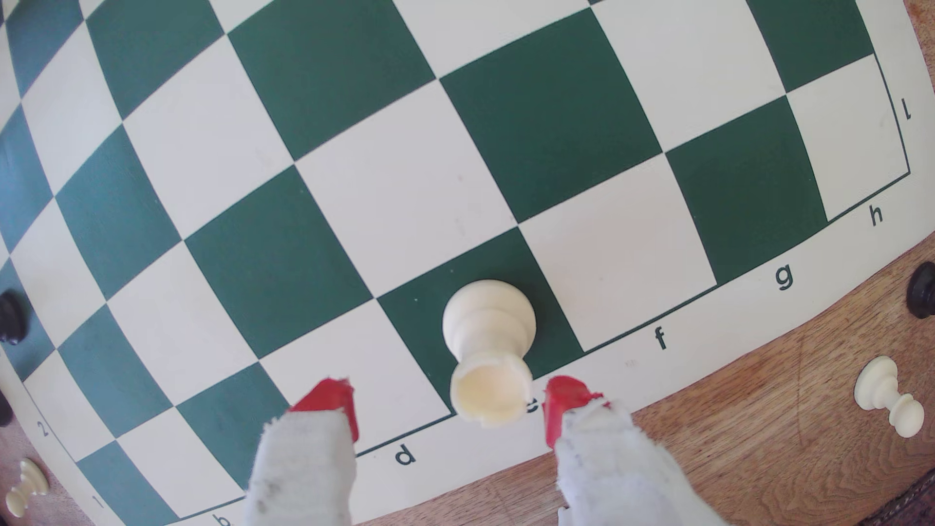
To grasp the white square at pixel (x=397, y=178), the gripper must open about 3.6 centimeters.
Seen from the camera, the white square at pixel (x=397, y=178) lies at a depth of 12.5 centimeters.
